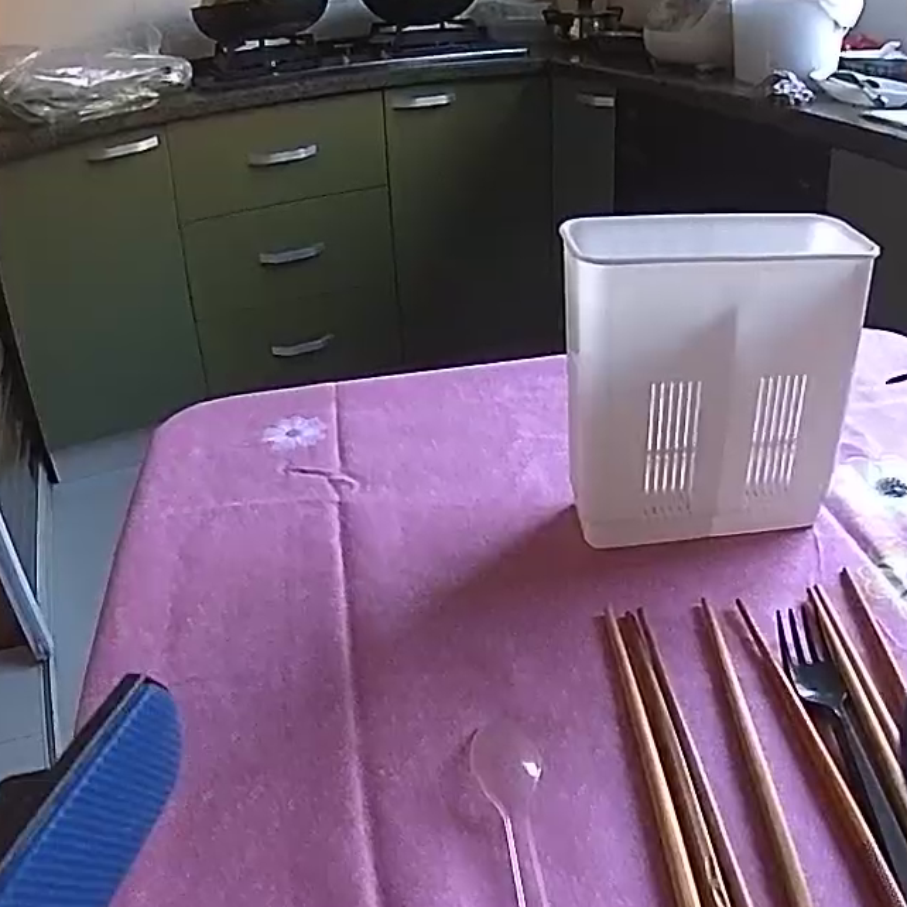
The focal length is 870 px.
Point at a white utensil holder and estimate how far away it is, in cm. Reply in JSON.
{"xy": [715, 329], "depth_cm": 38.4}
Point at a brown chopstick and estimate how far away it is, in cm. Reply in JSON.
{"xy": [832, 789], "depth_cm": 30.8}
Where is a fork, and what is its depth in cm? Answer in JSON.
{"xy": [810, 661], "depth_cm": 36.8}
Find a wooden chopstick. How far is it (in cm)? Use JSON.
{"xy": [620, 667], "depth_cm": 37.2}
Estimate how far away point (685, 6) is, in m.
1.58
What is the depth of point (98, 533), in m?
1.63
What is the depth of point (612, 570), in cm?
43.2
